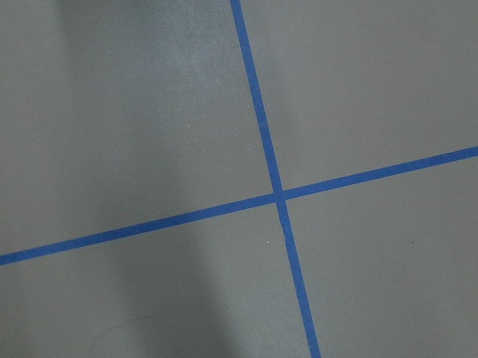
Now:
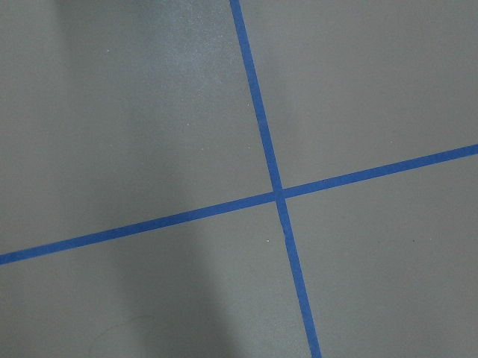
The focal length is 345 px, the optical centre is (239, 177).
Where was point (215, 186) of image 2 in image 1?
[216, 188]
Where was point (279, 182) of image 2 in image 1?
[280, 183]
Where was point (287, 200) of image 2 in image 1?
[287, 201]
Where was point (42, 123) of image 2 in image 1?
[44, 124]
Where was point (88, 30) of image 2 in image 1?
[90, 32]
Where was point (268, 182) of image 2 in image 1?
[268, 183]
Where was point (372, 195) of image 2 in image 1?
[372, 197]
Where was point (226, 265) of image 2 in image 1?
[226, 266]
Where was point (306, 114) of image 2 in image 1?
[307, 116]
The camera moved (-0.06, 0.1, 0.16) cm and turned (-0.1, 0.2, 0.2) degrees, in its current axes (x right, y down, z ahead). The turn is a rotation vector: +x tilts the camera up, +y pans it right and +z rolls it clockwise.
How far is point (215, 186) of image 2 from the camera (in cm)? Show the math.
Match in image 1: (216, 188)
Lens distortion: small
Corrected for the turn = (216, 188) rotated by (0.1, -0.2, -0.2) degrees = (215, 187)
Shift in y = 187 - 186 = 1 px, too small to triangulate
Depth ~ 36.2 cm
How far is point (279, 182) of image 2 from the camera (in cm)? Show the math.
Match in image 1: (280, 183)
Lens distortion: small
Corrected for the turn = (280, 183) rotated by (0.1, -0.2, -0.2) degrees = (279, 182)
Shift in x = 279 - 279 = 0 px, too small to triangulate
Depth ~ 36.3 cm
